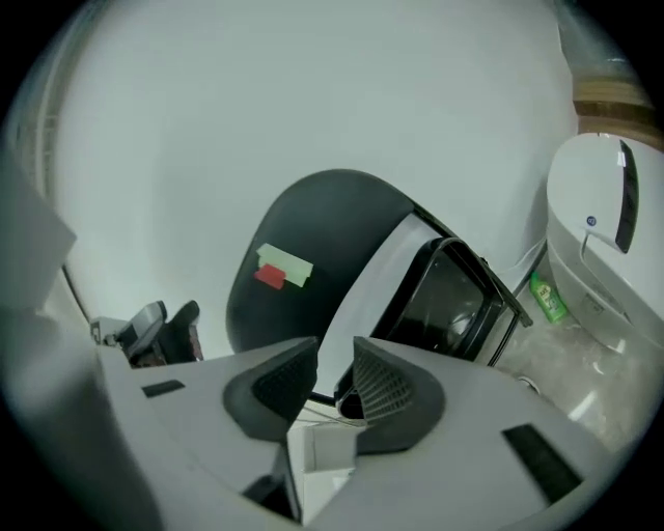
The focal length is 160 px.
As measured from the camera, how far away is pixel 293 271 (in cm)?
23.9

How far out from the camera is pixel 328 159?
255mm

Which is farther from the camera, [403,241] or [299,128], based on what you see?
[403,241]

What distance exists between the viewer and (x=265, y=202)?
0.28 meters

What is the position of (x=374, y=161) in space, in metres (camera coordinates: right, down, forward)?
(0.078, -0.186, 0.259)

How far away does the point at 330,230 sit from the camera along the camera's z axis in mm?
237

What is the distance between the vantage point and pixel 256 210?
0.938ft

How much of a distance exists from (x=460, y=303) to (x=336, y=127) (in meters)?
0.47

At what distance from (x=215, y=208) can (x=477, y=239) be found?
2.149 feet

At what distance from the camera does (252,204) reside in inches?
11.08

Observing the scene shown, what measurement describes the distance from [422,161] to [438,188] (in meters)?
0.07

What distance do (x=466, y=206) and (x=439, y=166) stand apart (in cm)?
12.7

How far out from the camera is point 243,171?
0.25m

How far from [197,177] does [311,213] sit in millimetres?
269

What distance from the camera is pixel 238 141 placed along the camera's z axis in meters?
0.23

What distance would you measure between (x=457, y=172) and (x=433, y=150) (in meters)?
0.08

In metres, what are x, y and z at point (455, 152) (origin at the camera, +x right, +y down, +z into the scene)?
(0.267, -0.234, 0.246)

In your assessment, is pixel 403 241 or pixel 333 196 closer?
pixel 333 196

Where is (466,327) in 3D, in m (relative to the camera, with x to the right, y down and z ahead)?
(0.373, 0.186, 0.339)

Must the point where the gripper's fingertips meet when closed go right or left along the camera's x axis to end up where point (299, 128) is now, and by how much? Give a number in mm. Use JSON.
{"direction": "left", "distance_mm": 52}

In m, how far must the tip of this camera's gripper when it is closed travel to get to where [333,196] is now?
0.20

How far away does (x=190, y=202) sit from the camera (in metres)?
0.27

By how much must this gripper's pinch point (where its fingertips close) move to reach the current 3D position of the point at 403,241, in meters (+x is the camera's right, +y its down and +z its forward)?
(0.151, -0.093, 0.196)

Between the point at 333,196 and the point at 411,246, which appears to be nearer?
the point at 333,196
